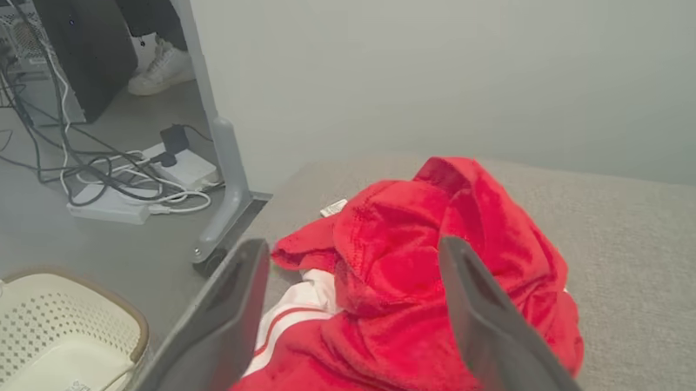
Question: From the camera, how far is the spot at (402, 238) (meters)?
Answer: about 0.266m

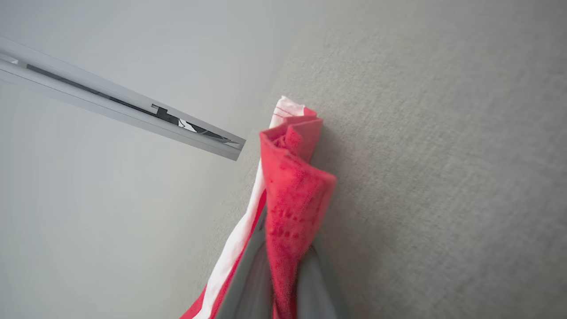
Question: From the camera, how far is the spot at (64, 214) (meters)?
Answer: about 0.530m

